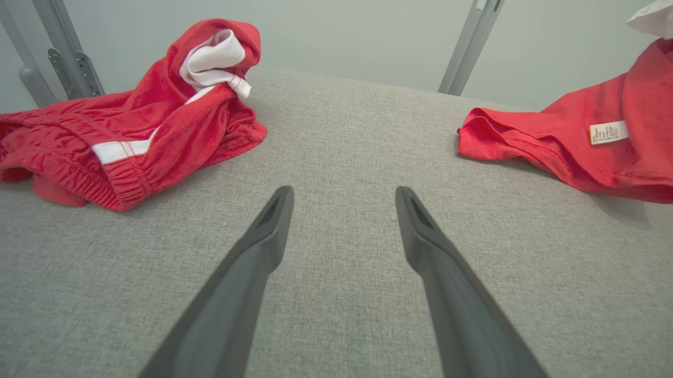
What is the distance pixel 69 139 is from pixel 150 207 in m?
0.07

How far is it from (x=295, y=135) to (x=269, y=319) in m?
0.17

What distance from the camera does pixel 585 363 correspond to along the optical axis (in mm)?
141

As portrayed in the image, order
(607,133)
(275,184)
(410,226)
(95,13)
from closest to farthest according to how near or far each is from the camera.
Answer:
(410,226) → (275,184) → (607,133) → (95,13)

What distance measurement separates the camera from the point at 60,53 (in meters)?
0.56

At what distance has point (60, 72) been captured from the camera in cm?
58.2

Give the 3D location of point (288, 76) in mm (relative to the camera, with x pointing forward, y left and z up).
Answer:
(372, 71, 152)

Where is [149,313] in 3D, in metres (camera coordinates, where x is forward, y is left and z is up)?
(0.131, 0.100, -0.071)

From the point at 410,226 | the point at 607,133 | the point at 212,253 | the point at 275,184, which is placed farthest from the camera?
the point at 607,133

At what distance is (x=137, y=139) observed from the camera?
17.2 cm

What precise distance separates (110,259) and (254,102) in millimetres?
205

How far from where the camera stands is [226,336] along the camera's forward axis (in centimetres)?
5.8

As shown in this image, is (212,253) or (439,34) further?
(439,34)

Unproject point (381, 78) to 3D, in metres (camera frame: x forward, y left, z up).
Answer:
(0.697, -0.122, 0.279)

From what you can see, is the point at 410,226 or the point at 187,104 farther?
the point at 187,104

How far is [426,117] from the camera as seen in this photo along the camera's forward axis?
0.32 meters

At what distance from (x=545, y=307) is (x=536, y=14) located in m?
0.73

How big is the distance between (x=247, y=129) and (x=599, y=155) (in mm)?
342

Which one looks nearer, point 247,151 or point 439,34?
point 247,151

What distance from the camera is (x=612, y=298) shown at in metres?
0.17

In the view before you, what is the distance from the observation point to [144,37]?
615 millimetres

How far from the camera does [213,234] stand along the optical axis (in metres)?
0.17

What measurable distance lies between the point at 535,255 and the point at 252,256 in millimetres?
209
